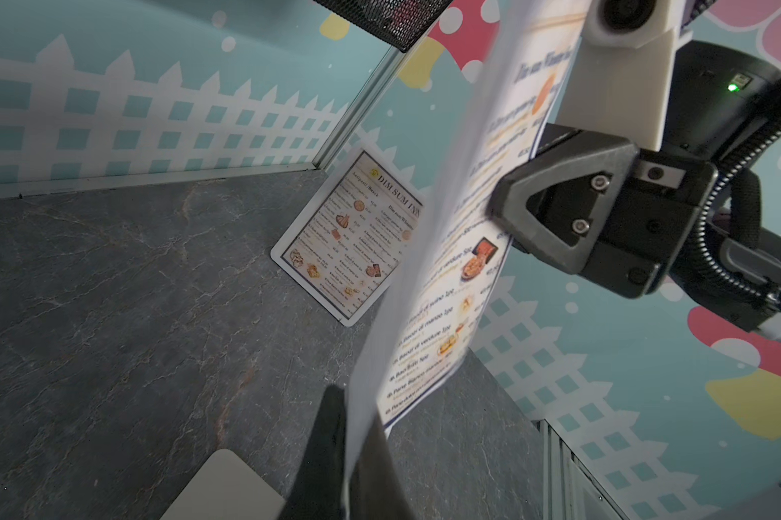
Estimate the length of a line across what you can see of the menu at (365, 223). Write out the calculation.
True size: about 20.7 cm
Endpoints: (308, 289), (402, 183)
Size in the image = sqrt((402 - 308)^2 + (289 - 183)^2) = 142 px
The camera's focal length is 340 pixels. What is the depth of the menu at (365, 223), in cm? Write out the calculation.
Distance = focal length * true size / size in the image = 340 * 20.7 / 142 = 49.6 cm
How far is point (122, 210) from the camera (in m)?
0.42
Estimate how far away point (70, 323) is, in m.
0.31
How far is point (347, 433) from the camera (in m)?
0.07
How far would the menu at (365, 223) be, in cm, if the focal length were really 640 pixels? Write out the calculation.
Distance = focal length * true size / size in the image = 640 * 20.7 / 142 = 93.3 cm
